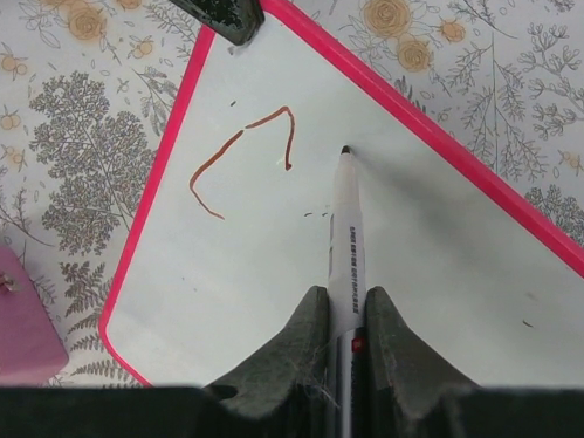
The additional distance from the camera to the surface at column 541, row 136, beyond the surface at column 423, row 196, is 9in.
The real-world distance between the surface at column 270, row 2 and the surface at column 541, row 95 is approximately 12in.
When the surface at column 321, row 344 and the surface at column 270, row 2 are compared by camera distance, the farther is the surface at column 270, row 2.
